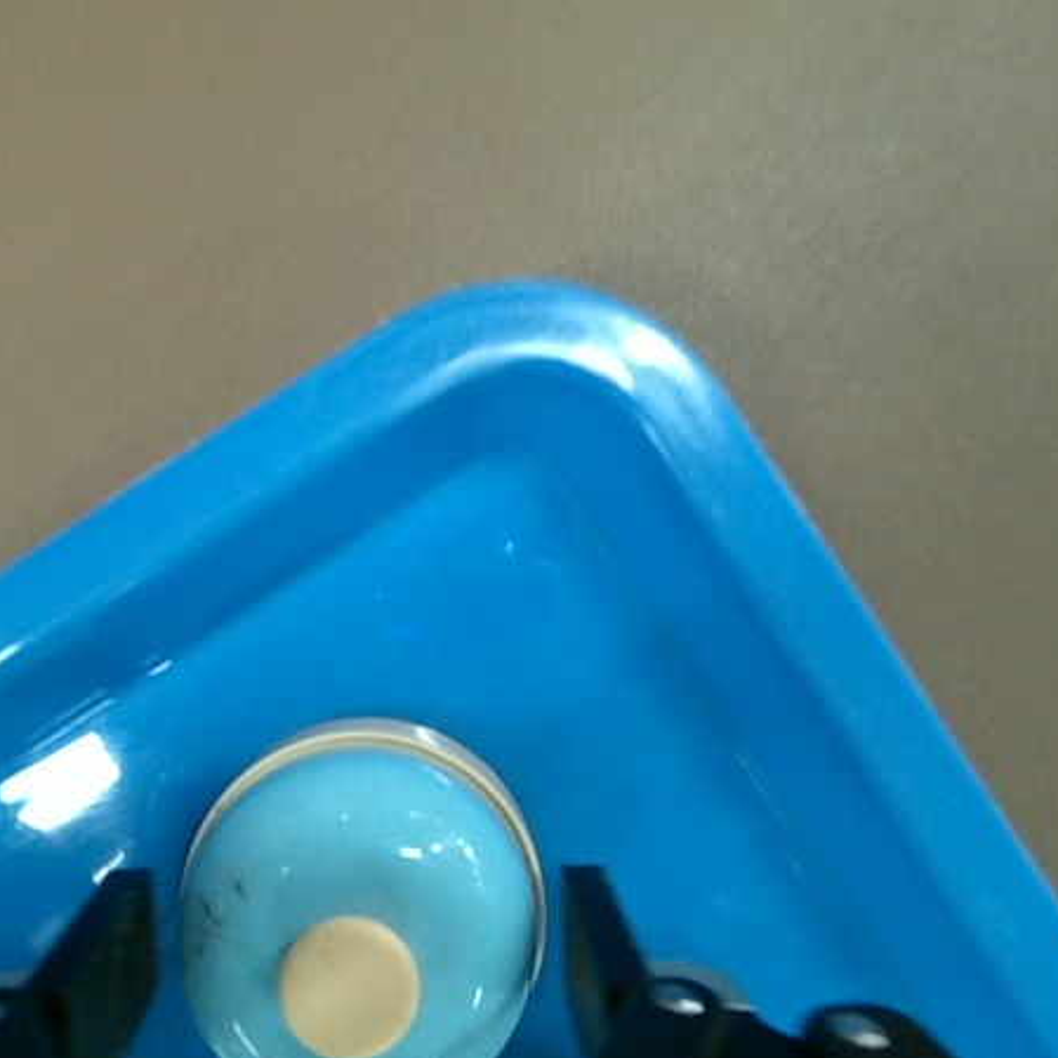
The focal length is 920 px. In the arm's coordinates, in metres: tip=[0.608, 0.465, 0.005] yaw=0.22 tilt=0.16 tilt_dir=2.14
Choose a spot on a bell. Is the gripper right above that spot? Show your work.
Bell: pixel (359, 920)
Spot straight below the gripper: (355, 901)
Gap right in the image ≈ 0.005 m
Gap up in the image ≈ 0.008 m (as if seen from straight overhead; perspective puts the point's pixel below the landing spot)
Image right, in the arm's axes = (cos(yaw), sin(yaw)) = (cos(0.22), sin(0.22)) = (0.976, 0.218)
Image up, in the arm's axes = (-sin(yaw), cos(yaw)) = (-0.218, 0.976)
Move = gap right × image right + gap up × image up = 0.005 × (0.976, 0.218) + 0.008 × (-0.218, 0.976) = (0.003, 0.009) m
New position = tip + move = (0.608, 0.465) + (0.003, 0.009) = (0.611, 0.474) m
Length of the move = √(0.003² + 0.009²) = 0.009 m
Lined up (within 0.02 m)? 0.009 < 0.02, so yes
